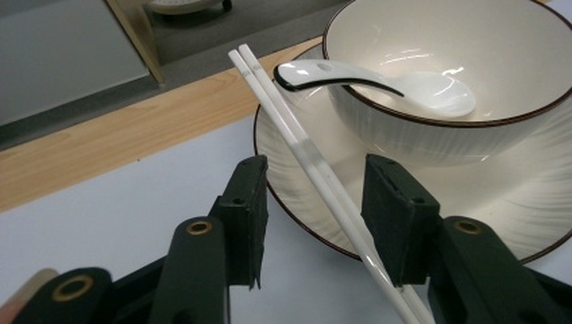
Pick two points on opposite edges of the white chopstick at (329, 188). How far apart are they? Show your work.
True span ≈ 1.0 cm
Endpoints: (321, 194), (339, 182)
Apparent span = √((339 - 321)² + (194 - 182)²) = 22 px
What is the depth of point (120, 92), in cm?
127.9
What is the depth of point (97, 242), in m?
0.183
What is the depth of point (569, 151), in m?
0.148
